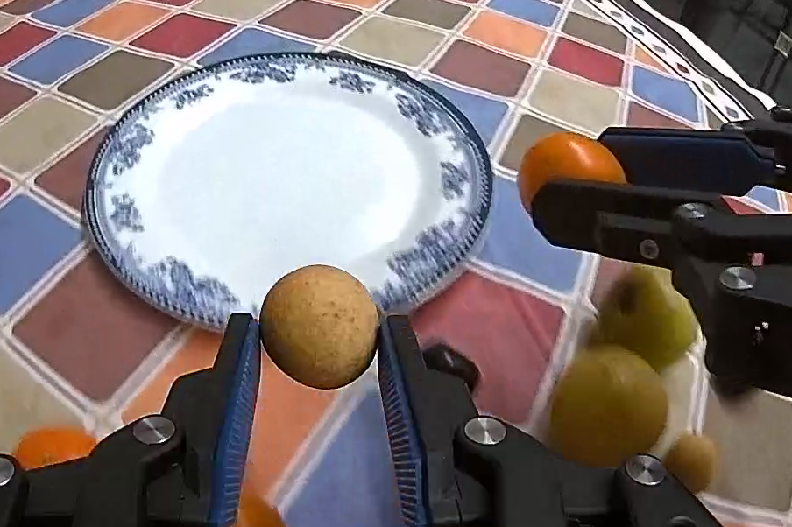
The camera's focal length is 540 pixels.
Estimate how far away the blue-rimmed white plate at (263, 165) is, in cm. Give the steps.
Real size ≈ 21.5 cm
Opposite edges: (85, 206), (491, 168)
Size in pixels = sqrt((491 - 85)^2 + (206 - 168)^2) = 408 px
Depth = focal length * real size / size in pixels = 540 * 21.5 / 408 = 28.5 cm
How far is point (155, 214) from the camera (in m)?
0.265
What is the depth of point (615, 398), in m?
0.154
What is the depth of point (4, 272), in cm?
24.2
